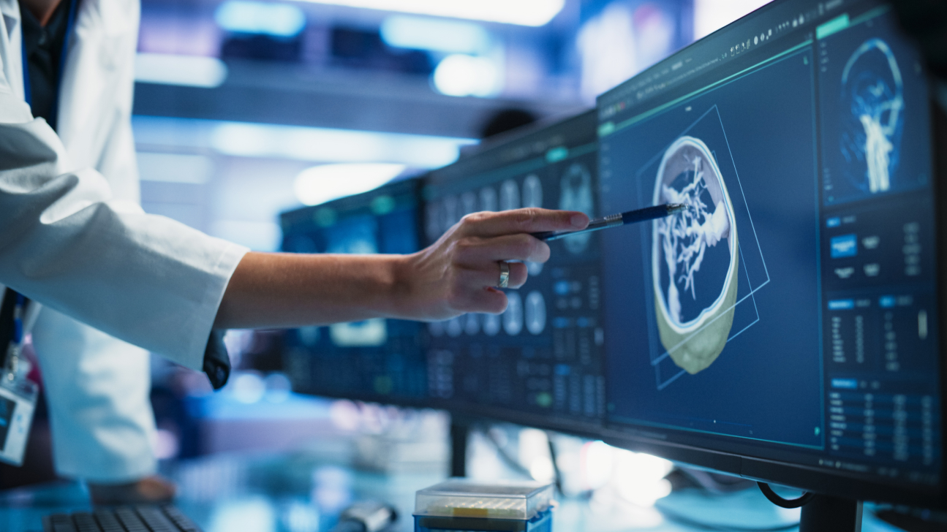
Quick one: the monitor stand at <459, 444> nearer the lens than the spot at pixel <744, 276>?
Nope
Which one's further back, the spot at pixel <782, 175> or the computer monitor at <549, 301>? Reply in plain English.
That would be the computer monitor at <549, 301>.
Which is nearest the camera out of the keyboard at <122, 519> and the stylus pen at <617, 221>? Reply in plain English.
It's the stylus pen.
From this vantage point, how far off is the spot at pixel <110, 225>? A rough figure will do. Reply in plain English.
About 34 inches.
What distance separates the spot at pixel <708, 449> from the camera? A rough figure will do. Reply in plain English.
Maybe 30 inches.
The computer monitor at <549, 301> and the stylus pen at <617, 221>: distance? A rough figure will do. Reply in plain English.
About 12 inches.
